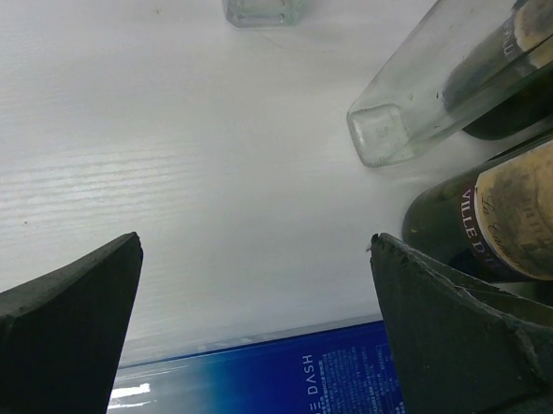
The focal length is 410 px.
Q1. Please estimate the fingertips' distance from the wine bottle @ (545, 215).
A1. Roughly 0.131 m.

